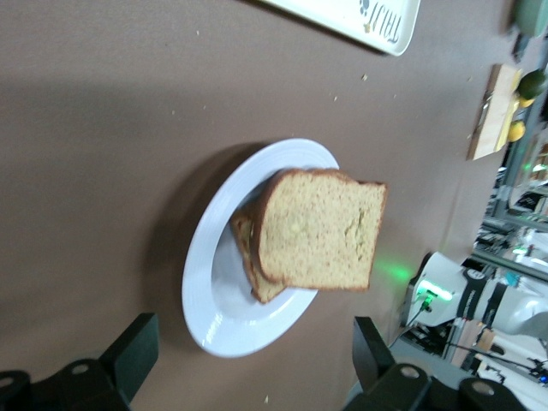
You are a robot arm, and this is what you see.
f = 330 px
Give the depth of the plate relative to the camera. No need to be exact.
27 centimetres
